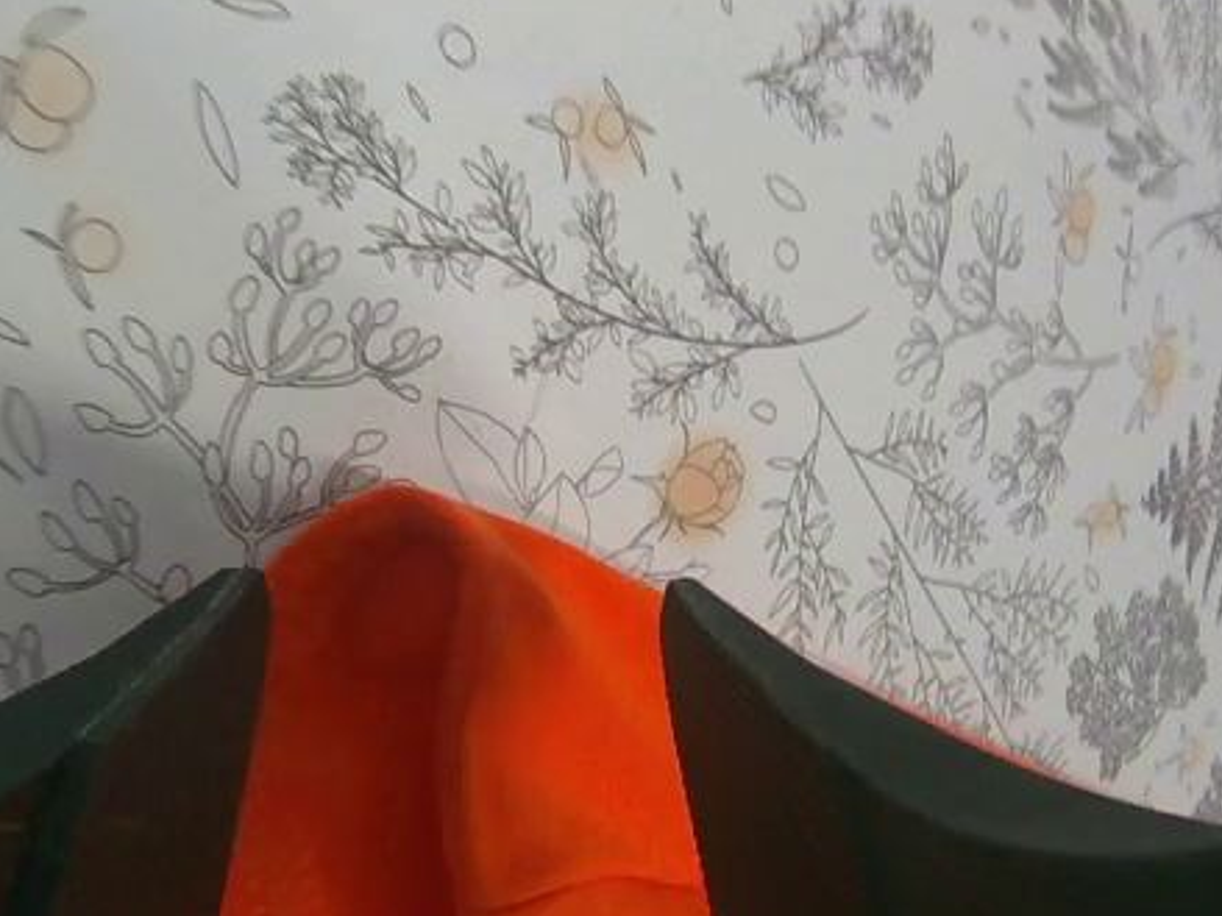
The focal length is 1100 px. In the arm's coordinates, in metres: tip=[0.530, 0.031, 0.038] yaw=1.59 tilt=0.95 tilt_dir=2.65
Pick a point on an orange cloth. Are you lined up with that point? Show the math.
Orange cloth: at (466, 914)
Spot straight below the gripper: (417, 586)
Gap right in the image ≈ 0.007 m
Gap up in the image ≈ -0.051 m
Image right, in the arm's axes = (cos(yaw), sin(yaw)) = (cos(1.59), sin(1.59)) = (-0.019, 1.000)
Image up, in the arm's axes = (-sin(yaw), cos(yaw)) = (-1.000, -0.019)
Move = gap right × image right + gap up × image up = 0.007 × (-0.019, 1.000) + (-0.051) × (-1.000, -0.019) = (0.051, 0.008) m
New position = tip + move = (0.530, 0.031) + (0.051, 0.008) = (0.581, 0.039) m
Distance to move = √(0.051² + 0.008²) = 0.052 m
Lined up (within 0.02 m)? 0.052 ≥ 0.02, so no
